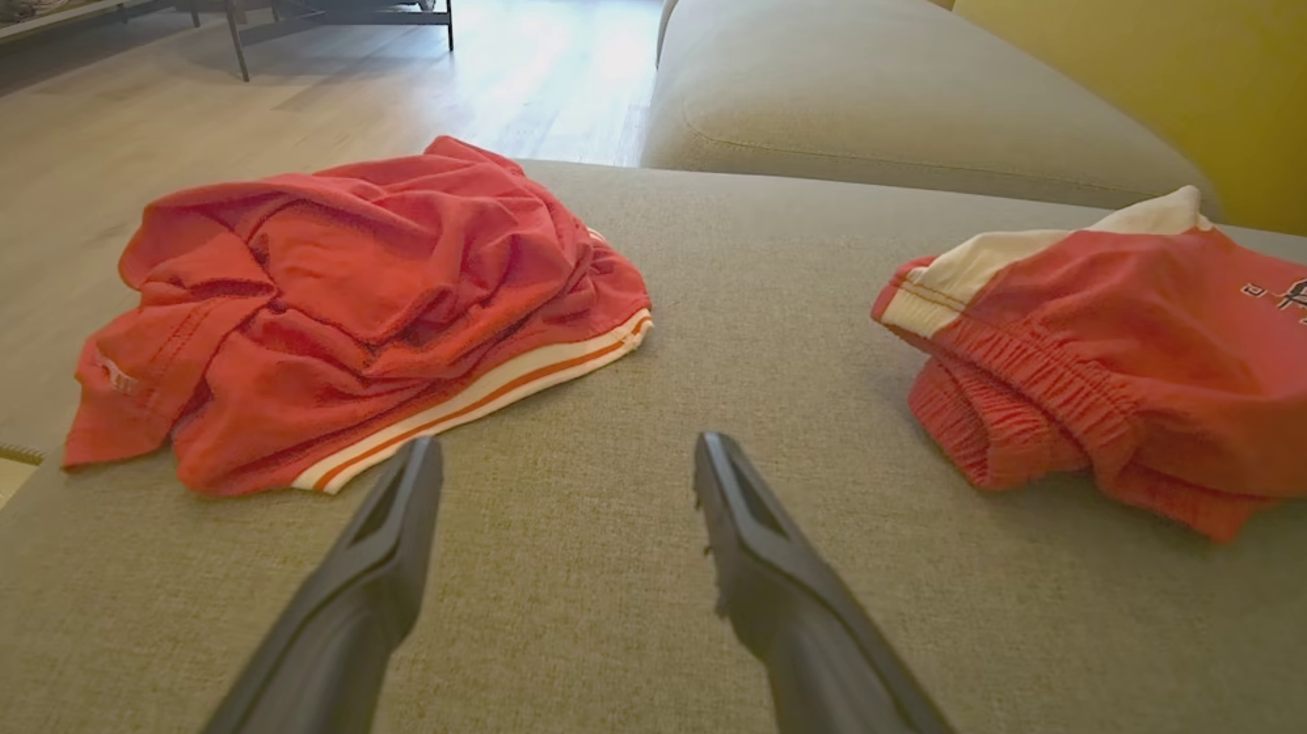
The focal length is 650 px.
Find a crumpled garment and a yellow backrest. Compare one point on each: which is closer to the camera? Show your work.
Crumpled garment: at (354, 279), depth: about 25.1 cm
Yellow backrest: at (1192, 16), depth: about 66.6 cm
Comparison: 25.1 < 66.6
Closer to the camera: crumpled garment
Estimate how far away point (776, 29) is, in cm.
91.2
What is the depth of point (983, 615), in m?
0.185
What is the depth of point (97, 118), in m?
1.465
